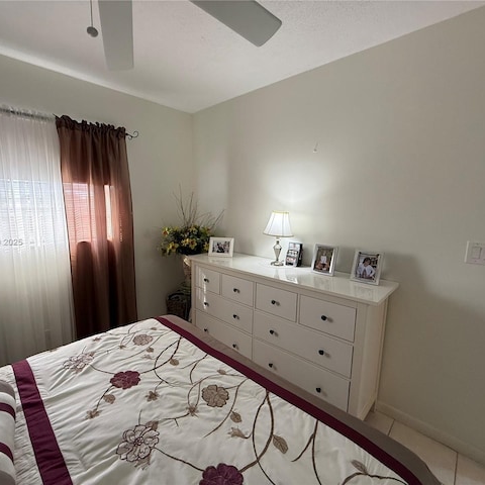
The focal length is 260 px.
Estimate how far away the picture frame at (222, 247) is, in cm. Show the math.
Edge pixels: (208, 247), (234, 247)
Real size ≈ 24.3 cm
Size in the image = 234 − 208 = 26 px
Distance from the camera = focal length × real size / size in the image = 260 × 24.3 / 26 = 243.0 cm
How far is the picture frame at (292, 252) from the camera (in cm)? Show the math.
Edge pixels: (294, 241), (294, 266)
Real size ≈ 20.4 cm
Size in the image = 266 − 241 = 25 px
Distance from the camera = focal length × real size / size in the image = 260 × 20.4 / 25 = 212.2 cm
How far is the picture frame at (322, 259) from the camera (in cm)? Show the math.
Edge pixels: (326, 245), (322, 273)
Real size ≈ 21.0 cm
Size in the image = √((326 − 322)² + (273 − 245)²) = 28 px
Distance from the camera = focal length × real size / size in the image = 260 × 21.0 / 28 = 195.0 cm
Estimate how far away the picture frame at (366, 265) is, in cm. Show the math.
Edge pixels: (368, 251), (364, 282)
Real size ≈ 20.2 cm
Size in the image = √((368 − 364)² + (282 − 251)²) = 31 px
Distance from the camera = focal length × real size / size in the image = 260 × 20.2 / 31 = 169.4 cm
